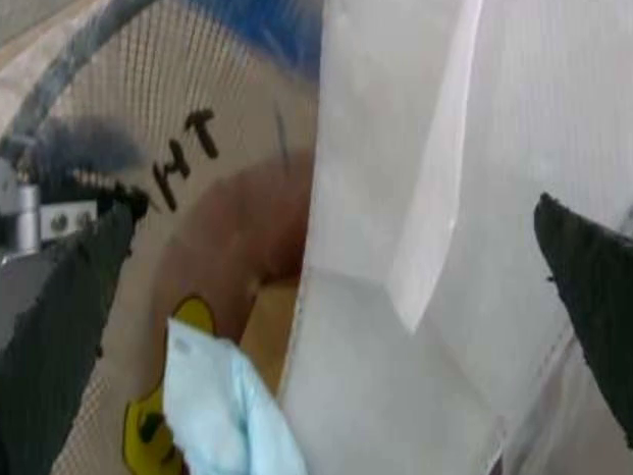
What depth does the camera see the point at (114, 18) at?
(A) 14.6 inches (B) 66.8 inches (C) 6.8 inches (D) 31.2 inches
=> C
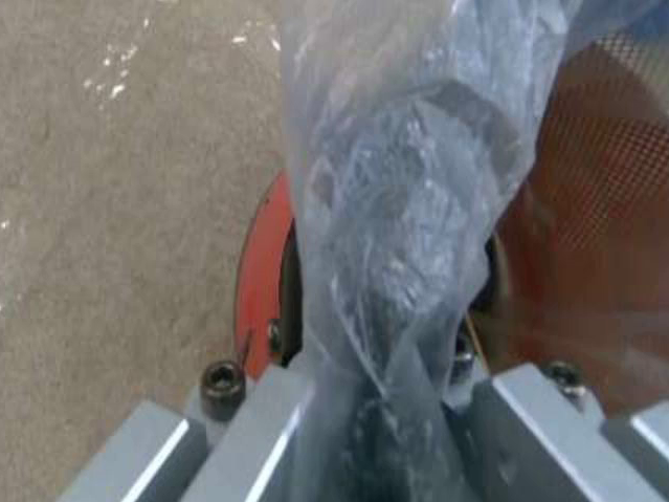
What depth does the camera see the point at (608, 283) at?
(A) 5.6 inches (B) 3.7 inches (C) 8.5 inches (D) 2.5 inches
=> C
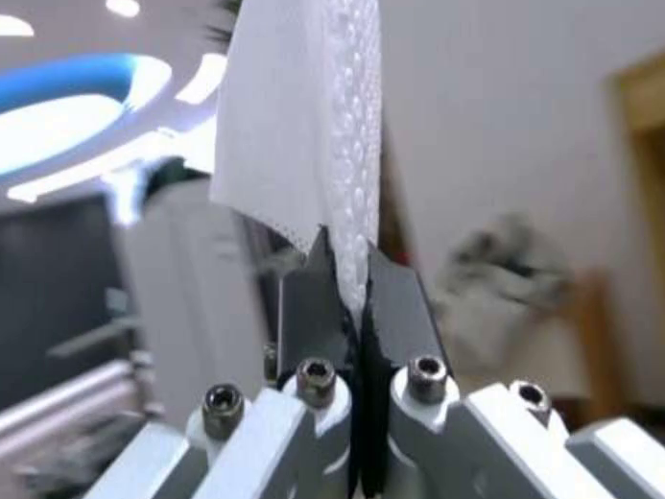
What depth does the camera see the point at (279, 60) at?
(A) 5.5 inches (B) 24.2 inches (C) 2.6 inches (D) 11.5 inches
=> A
